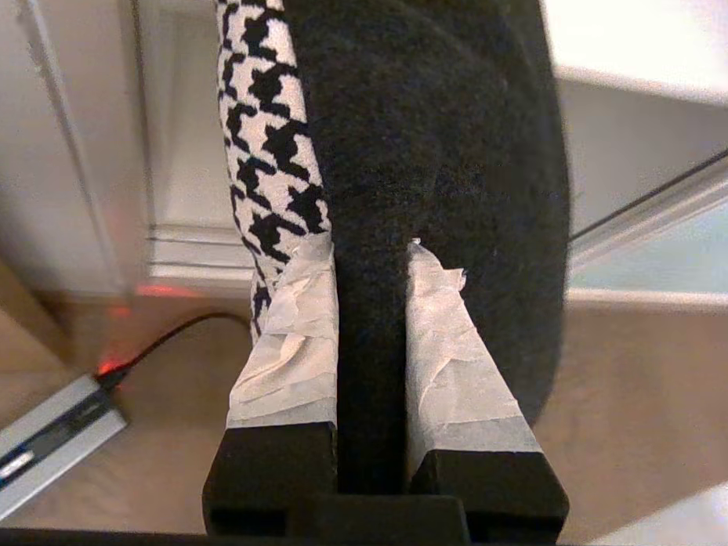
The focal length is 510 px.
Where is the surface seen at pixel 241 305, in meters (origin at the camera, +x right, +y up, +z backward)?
(-0.215, -0.058, -0.877)

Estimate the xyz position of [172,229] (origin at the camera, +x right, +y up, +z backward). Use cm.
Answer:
(-31.8, 7.1, -81.8)

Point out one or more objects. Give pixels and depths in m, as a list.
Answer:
- silver-grey power brick (32,445): 0.656 m

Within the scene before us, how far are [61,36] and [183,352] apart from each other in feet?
1.956

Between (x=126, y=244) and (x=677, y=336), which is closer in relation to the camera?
(x=126, y=244)

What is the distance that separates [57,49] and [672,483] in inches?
49.73

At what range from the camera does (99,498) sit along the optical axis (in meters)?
0.706

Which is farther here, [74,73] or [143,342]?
[143,342]

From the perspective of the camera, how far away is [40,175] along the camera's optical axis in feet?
1.398

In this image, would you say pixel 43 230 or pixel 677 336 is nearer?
pixel 43 230

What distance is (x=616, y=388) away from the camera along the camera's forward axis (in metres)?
1.116

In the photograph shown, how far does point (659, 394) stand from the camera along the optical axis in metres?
1.153

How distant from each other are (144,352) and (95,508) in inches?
9.30

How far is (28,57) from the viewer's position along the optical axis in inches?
12.14

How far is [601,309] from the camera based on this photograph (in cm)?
116.8

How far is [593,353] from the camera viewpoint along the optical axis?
44.34 inches

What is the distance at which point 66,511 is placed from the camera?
0.686m

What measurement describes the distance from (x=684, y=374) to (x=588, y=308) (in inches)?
11.07
